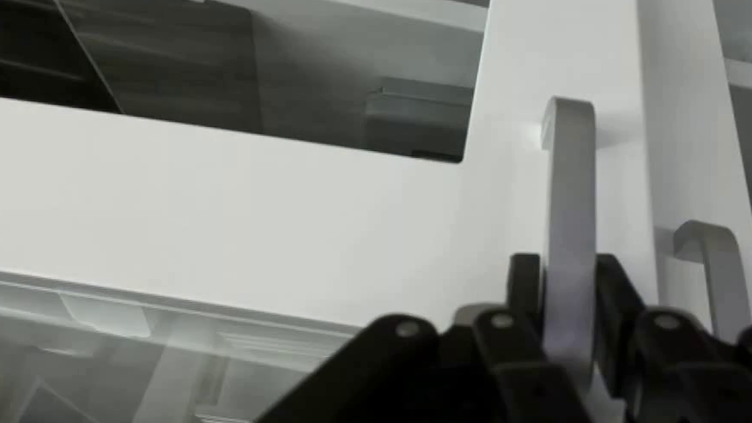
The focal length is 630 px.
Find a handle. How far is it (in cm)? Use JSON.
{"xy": [571, 180], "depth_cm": 17.1}
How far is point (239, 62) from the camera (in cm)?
45.9
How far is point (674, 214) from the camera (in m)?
0.25
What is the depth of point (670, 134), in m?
0.28
